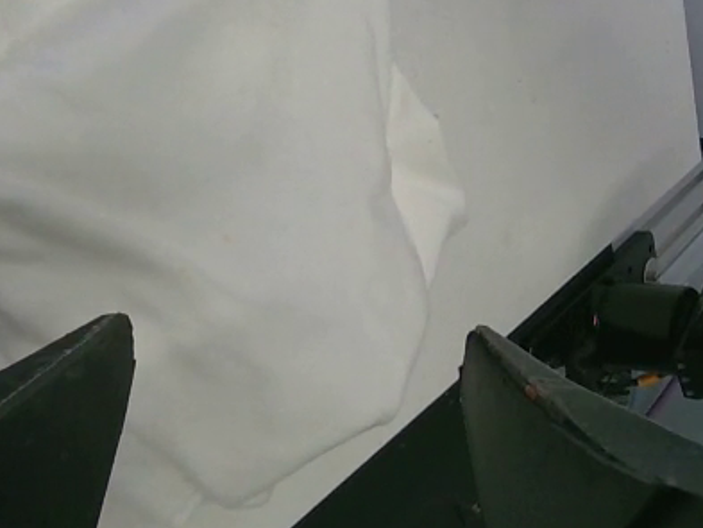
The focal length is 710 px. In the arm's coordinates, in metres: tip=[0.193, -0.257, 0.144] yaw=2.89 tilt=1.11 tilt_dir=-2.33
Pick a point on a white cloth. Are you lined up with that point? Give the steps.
White cloth: pixel (117, 90)
Spot straight below the gripper: (84, 310)
Error right in the picture ≈ 0.006 m
Error up in the picture ≈ 0.070 m
Picture right, in the arm's axes = (cos(yaw), sin(yaw)) = (cos(2.89), sin(2.89)) = (-0.969, 0.249)
Picture up, in the arm's axes = (-sin(yaw), cos(yaw)) = (-0.249, -0.969)
Move = error right × picture right + error up × picture up = 0.006 × (-0.969, 0.249) + 0.070 × (-0.249, -0.969) = (-0.023, -0.066) m
New position = tip + move = (0.193, -0.257) + (-0.023, -0.066) = (0.170, -0.323) m
Distance to move = √((-0.023)² + (-0.066)²) = 0.070 m
Lined up (within 0.02 m)? 0.070 ≥ 0.02, so no
